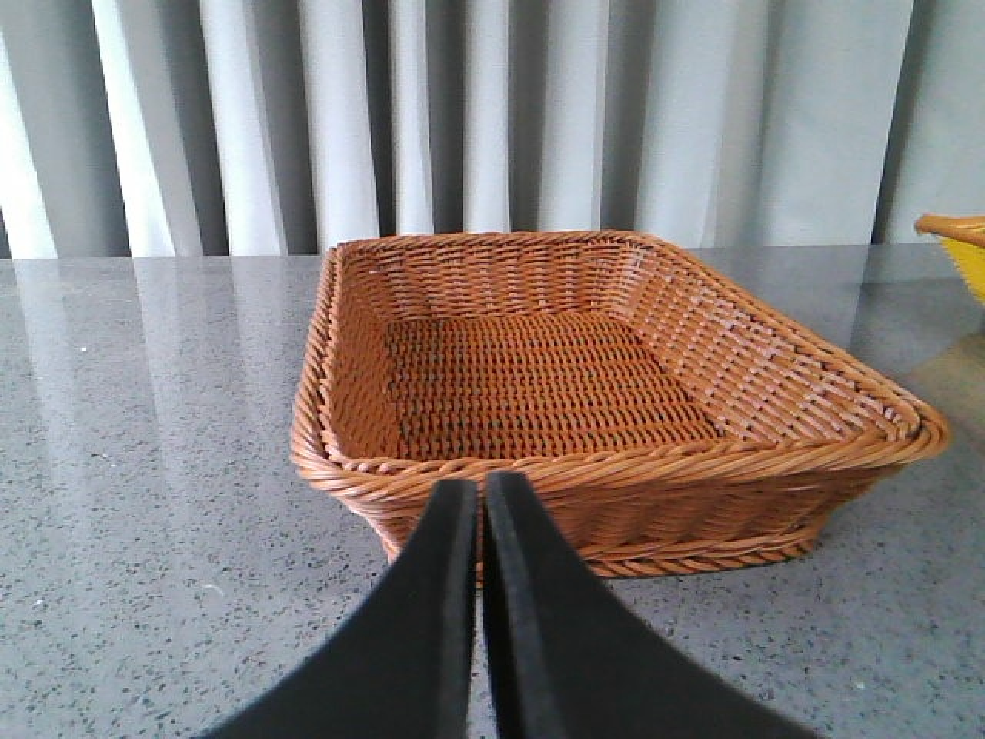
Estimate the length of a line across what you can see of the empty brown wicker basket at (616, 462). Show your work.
Physical size ≈ 24.6 cm
Edges: (300, 379), (949, 430)
Size in pixels = sqrt((949 - 300)^2 + (430 - 379)^2) = 651 px
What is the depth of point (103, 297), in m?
0.62
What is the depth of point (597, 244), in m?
0.56
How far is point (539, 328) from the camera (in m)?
0.52
